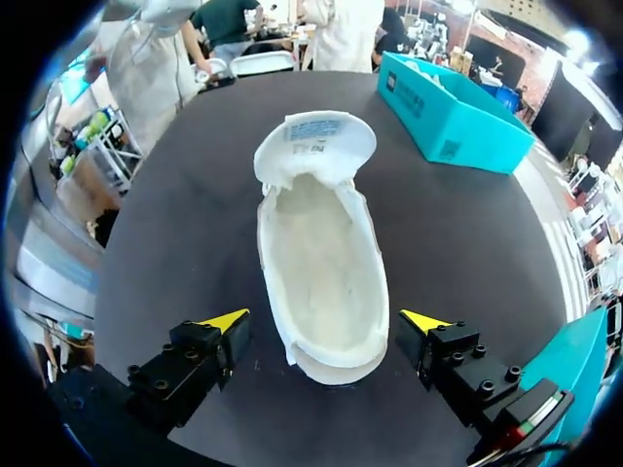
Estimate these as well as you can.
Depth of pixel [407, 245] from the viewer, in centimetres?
25.2cm
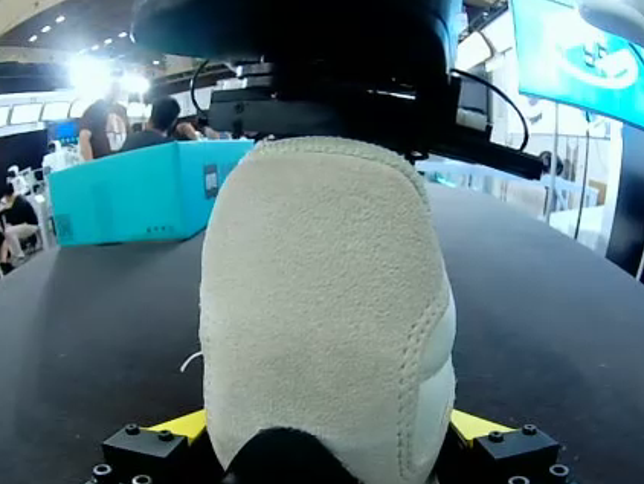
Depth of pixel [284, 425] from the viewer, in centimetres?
6.0cm
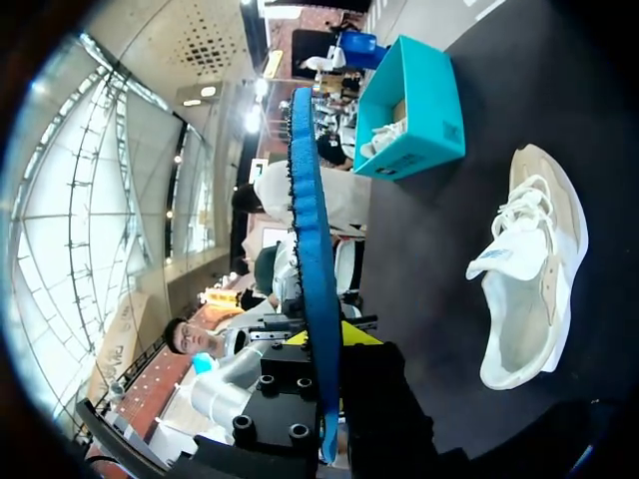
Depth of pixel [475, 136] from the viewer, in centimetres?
29.2cm
